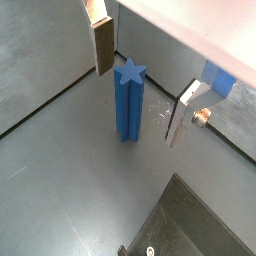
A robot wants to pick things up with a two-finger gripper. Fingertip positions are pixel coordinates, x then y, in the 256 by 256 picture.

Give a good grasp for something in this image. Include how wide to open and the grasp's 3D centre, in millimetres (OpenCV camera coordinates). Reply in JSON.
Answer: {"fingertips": [[107, 92], [151, 94]], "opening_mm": 65, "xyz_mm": [7, -39, 231]}

